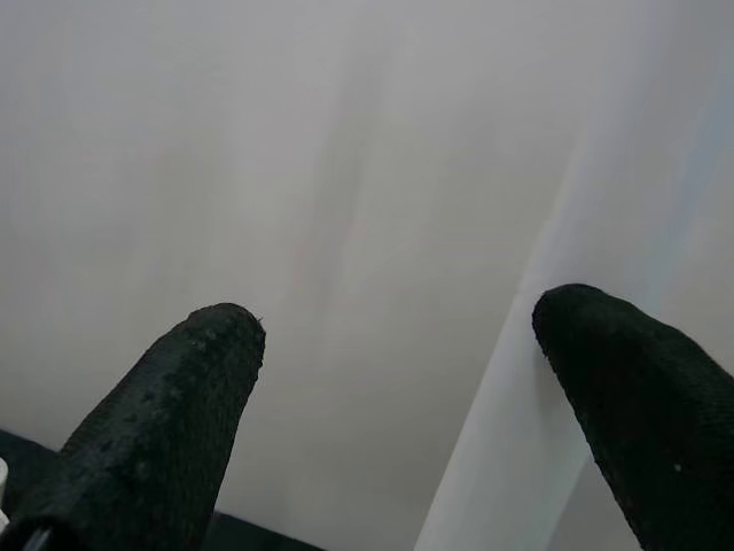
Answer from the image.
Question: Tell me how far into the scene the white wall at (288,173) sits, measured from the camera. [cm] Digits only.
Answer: 38.6

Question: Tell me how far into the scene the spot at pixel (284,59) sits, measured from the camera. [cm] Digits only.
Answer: 36.4

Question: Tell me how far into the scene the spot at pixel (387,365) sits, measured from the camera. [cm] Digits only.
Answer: 40.4

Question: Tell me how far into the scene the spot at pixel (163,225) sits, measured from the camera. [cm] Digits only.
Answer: 41.3

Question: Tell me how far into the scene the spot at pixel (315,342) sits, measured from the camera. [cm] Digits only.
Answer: 41.2

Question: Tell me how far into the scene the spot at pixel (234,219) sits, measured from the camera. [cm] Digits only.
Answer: 40.3

